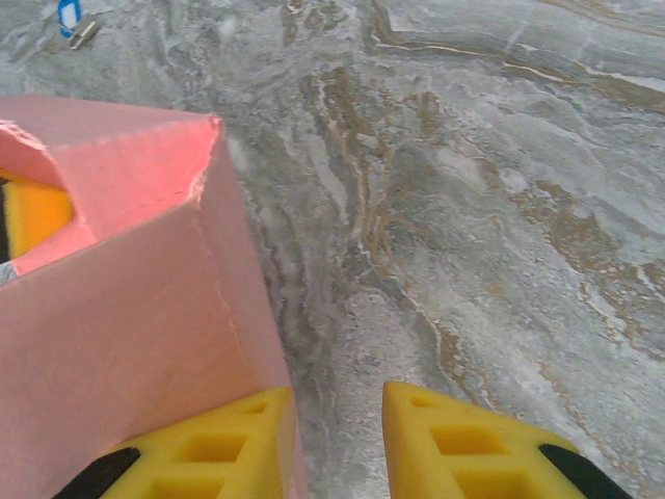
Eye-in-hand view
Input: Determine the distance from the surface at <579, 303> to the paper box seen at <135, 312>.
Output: Roughly 221 mm.
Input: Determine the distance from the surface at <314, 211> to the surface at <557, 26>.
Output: Roughly 191 mm.
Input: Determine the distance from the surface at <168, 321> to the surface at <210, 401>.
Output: Roughly 20 mm.
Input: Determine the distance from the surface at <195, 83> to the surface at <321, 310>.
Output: Roughly 208 mm.
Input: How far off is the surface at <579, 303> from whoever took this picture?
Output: Roughly 215 mm.
